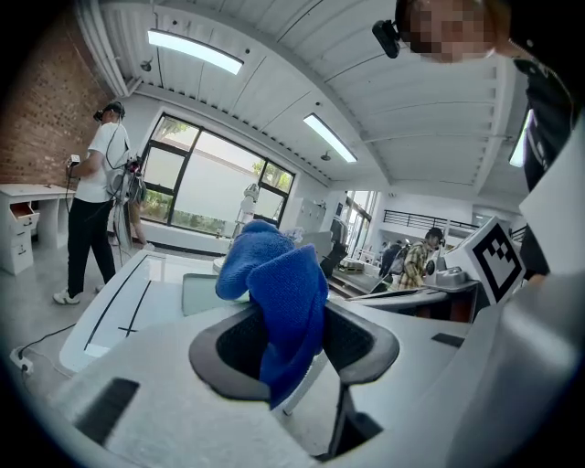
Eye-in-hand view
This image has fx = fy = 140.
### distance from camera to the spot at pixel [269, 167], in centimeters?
337.0 centimeters

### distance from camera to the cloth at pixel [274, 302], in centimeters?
8.6 centimeters

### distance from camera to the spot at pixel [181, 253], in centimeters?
228.6 centimeters

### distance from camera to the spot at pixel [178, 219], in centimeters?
239.9 centimeters

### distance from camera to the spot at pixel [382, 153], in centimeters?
212.2 centimeters

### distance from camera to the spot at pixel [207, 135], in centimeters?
235.7 centimeters

